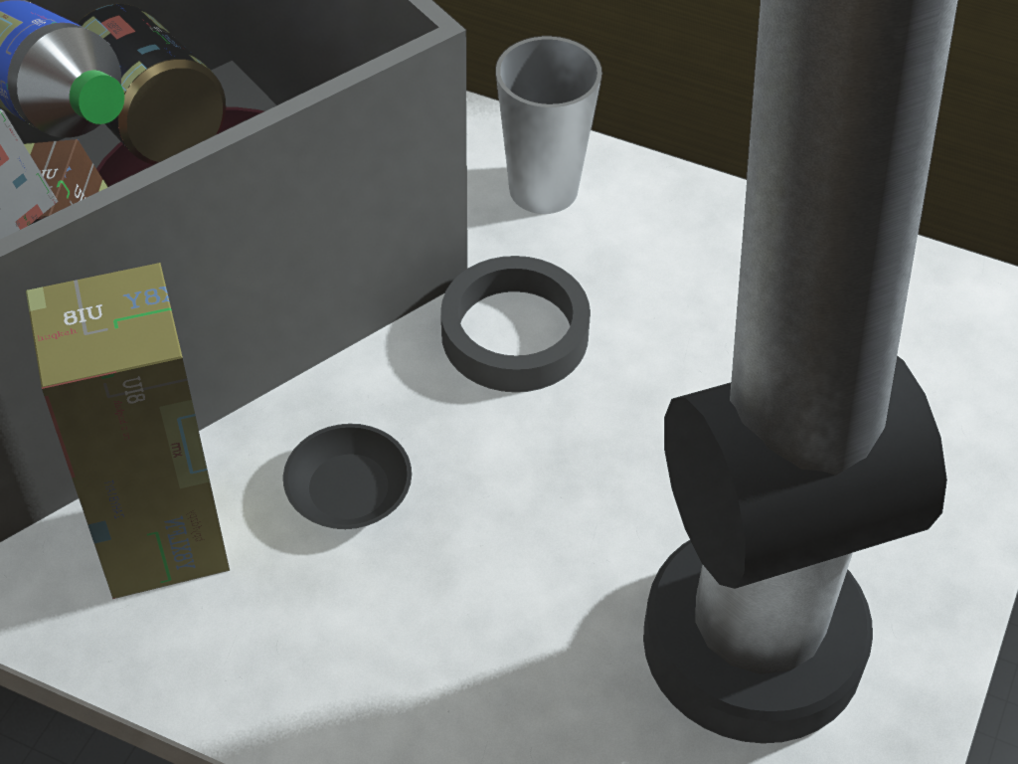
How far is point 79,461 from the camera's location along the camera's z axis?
0.87 metres

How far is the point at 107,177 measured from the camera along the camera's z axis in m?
1.14

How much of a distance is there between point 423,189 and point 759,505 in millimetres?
369

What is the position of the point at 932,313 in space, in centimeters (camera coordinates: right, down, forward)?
(28.9, -4.7, 112.8)

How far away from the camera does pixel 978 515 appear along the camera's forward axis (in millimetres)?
1026

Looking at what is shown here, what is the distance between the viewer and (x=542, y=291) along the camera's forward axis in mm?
1127

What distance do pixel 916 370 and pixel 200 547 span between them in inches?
18.96

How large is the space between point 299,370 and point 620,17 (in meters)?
0.60

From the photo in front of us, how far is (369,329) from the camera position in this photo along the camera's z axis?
1.10 meters

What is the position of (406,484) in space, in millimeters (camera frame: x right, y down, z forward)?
(-63, 63, 1014)

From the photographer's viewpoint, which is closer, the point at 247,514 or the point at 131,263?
the point at 131,263

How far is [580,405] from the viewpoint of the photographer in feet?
3.53

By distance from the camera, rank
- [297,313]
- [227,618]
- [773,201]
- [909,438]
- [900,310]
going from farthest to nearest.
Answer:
[297,313]
[227,618]
[909,438]
[900,310]
[773,201]

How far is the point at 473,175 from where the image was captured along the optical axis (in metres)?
1.20

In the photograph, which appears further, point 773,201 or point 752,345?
point 752,345

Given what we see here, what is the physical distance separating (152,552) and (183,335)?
131 mm

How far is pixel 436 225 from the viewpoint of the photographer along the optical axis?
1076mm
